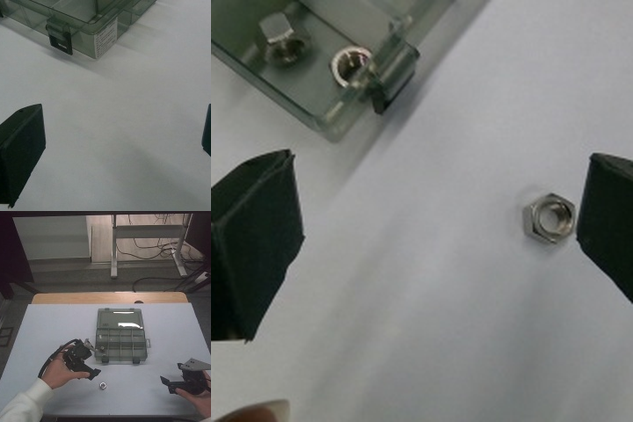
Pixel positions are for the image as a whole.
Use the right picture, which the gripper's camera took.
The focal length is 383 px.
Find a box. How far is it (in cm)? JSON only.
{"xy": [310, 97], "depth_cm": 18.4}
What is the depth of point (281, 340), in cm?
17.0
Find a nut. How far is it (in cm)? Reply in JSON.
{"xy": [549, 217], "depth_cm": 18.0}
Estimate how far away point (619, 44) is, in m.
0.20
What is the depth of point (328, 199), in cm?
17.9
